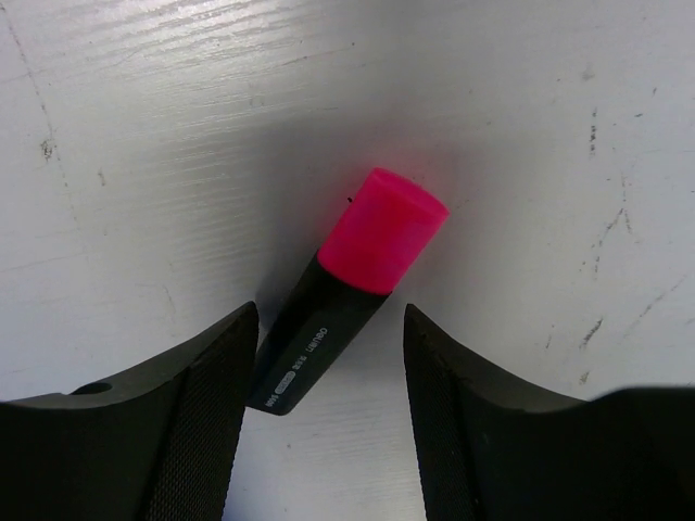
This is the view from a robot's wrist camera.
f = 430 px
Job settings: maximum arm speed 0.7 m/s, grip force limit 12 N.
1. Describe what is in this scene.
A black item with a bright pink end, which looks like a highlighter, lies at an angle on a scuffed white surface. Two dark gripper fingers reach in from the bottom of the view.
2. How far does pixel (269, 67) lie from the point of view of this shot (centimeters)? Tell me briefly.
10.9 cm or so.
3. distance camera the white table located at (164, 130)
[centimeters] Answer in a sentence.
I'd estimate 11.6 cm.
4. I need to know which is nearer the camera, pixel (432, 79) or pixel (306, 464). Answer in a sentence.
Pixel (432, 79) is the nearer one.
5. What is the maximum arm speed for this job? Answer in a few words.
0.7 m/s
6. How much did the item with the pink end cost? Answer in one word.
Unknown
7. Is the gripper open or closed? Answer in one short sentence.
The gripper is open.
